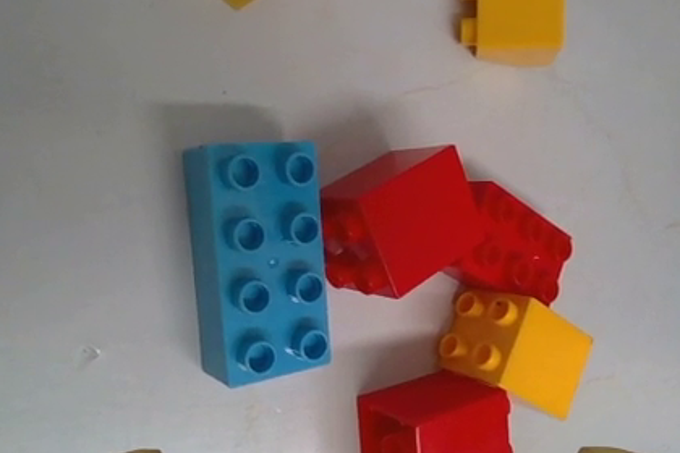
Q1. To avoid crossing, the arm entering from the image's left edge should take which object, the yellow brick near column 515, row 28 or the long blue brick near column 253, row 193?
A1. the long blue brick

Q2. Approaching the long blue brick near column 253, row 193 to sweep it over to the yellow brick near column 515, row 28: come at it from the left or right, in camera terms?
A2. left

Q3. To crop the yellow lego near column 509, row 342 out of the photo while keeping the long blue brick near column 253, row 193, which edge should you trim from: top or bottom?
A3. bottom

